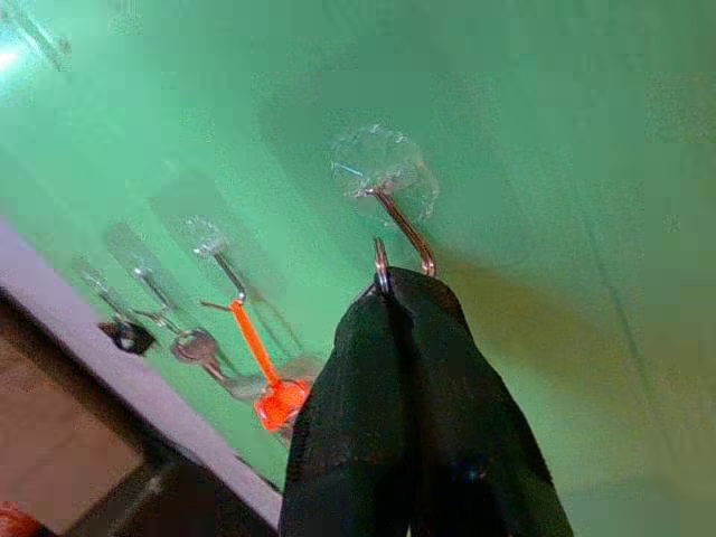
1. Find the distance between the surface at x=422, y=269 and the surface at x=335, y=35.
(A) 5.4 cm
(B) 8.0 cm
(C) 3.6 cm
A
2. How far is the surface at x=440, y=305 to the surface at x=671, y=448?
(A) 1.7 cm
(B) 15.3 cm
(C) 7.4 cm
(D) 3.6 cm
C
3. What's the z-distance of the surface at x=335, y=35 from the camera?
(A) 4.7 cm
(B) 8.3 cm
B
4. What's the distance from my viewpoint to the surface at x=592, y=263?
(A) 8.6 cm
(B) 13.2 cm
A
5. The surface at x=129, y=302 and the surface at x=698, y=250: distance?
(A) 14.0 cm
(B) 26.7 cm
B
